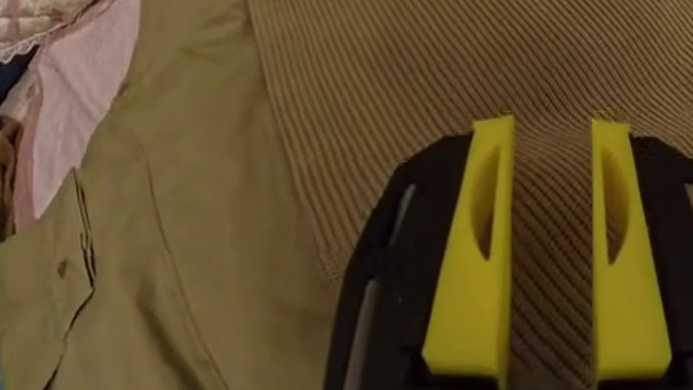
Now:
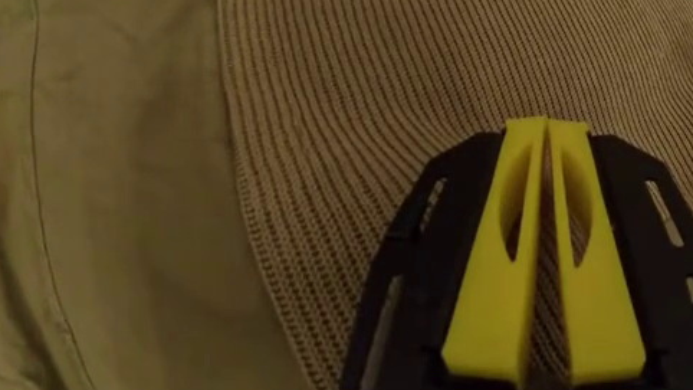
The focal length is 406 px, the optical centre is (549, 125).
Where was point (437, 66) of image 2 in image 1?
[448, 89]
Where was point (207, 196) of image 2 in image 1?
[290, 237]
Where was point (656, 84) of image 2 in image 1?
[667, 34]
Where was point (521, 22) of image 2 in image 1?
[516, 25]
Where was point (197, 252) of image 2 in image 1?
[289, 278]
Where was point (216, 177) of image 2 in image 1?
[294, 222]
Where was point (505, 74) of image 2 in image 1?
[509, 75]
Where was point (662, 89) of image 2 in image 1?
[674, 37]
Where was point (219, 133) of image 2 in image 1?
[291, 191]
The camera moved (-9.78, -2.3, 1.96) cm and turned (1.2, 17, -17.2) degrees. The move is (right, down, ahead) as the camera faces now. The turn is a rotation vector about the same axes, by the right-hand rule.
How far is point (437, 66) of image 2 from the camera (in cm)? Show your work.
In image 1: (448, 89)
Lens distortion: small
Corrected for the turn = (448, 89) rotated by (-1.2, -17, 17.2) degrees = (325, 42)
Shift in x = 325 - 437 = -112 px
Pixels from centre = 325 - 549 = -224 px
Depth = (focal length · move right - pixels from centre · move ahead) / shift = (406 · (-9.78) - (-224) · 1.96) / (-112) = (-3970.68 - (-439.04)) / (-112) = -3531.64 / (-112) = 31.5 cm
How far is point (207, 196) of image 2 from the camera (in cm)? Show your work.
In image 1: (290, 237)
Lens distortion: too large to triangulate
Estimated depth ≈ 18.1 cm
